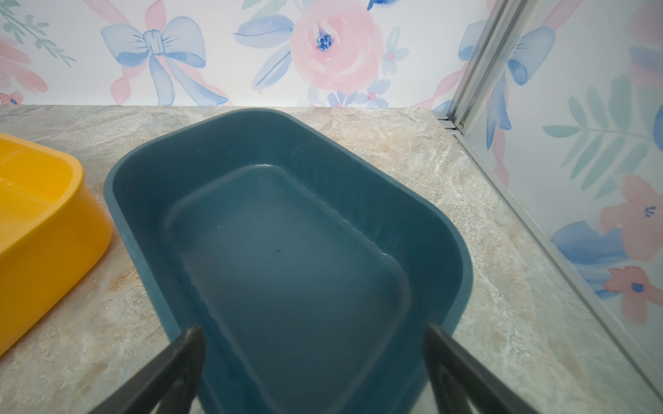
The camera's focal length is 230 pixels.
**Figure out whether the point at (202, 148) or the point at (340, 301) is nearer the camera.**
The point at (340, 301)

**Figure out whether the point at (249, 262) or the point at (220, 346) is nearer the camera.**
The point at (220, 346)

**Figure out whether the point at (371, 61) or the teal tub near (287, 251) is nearer the camera.**
The teal tub near (287, 251)

**Figure out whether the point at (133, 304) or the point at (478, 83) is nearer the camera.**
The point at (133, 304)

**What distance is there between the point at (202, 148) and the teal tub near (287, 251)? Measure in inches.**
5.0in

**Taking depth into account, what's the distance between the point at (340, 301) and the point at (249, 262)? Measure in inches.**
3.2in

**Any idea how far the point at (478, 83) is from the point at (371, 61)? Measure in inches.**
7.0in

**Using depth, how far is the point at (220, 346) from the point at (133, 304)? Measure in inches.**
3.2in

